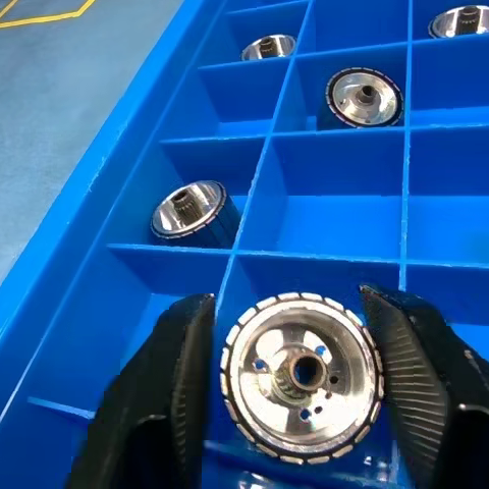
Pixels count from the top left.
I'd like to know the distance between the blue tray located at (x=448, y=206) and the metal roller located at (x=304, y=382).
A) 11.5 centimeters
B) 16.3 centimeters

A

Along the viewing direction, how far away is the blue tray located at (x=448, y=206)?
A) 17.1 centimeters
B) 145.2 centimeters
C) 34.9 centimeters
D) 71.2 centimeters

A

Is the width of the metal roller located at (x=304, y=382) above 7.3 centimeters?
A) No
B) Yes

A

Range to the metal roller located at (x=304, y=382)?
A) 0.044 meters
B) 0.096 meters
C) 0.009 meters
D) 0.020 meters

B

